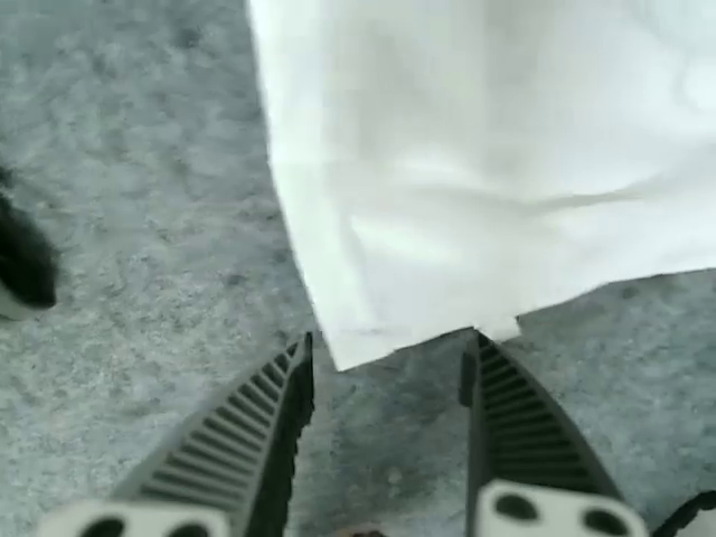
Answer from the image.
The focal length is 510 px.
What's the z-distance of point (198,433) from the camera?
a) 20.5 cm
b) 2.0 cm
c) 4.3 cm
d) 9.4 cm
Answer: d)
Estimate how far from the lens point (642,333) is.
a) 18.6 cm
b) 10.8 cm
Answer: a)
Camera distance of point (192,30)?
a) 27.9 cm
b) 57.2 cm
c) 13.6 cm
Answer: c)
